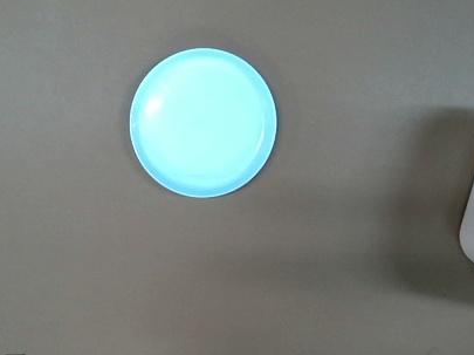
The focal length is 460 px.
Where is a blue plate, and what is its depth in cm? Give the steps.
Pixel: (203, 124)
Edges: (203, 48), (203, 197)
Size in the image = 197 - 48 = 149 px
Real size: about 18.7 cm
Depth = focal length * real size / size in the image = 460 * 18.7 / 149 = 57.7 cm
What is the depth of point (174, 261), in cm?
62.2
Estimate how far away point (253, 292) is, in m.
0.628
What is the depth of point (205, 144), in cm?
59.2
